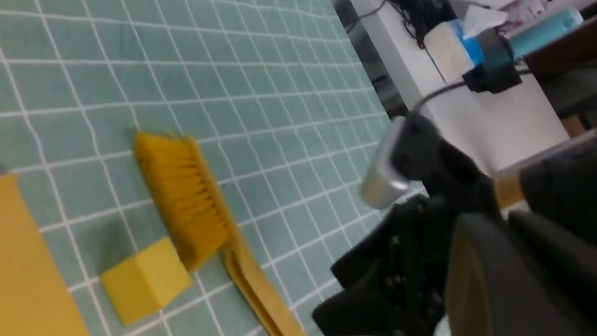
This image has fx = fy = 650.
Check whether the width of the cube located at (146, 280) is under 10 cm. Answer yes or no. Yes
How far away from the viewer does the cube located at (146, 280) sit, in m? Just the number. 0.388
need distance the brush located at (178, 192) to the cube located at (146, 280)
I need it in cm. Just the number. 10.1
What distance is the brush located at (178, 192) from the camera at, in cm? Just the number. 48.1
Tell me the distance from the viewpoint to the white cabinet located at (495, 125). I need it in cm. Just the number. 133.8
